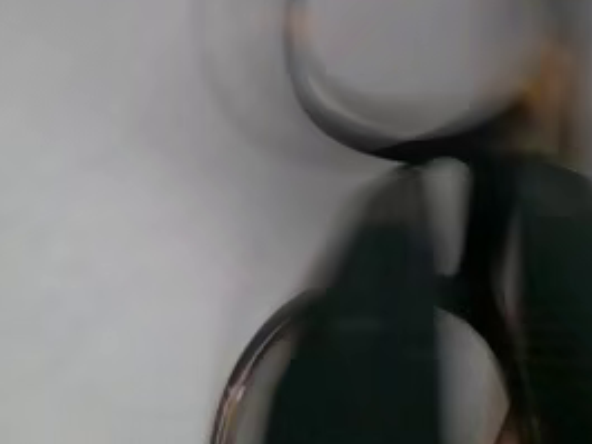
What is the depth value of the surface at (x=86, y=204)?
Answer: 6 inches
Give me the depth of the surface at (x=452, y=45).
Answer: 5 inches
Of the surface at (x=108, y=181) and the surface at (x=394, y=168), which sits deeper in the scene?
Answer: the surface at (x=108, y=181)
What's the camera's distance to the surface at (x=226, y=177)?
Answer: 5 inches
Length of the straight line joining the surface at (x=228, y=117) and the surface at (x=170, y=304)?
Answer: 1 inch
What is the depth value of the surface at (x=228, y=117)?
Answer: 5 inches
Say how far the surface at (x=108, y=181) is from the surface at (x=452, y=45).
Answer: 2 inches
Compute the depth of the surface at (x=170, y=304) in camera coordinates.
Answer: 5 inches
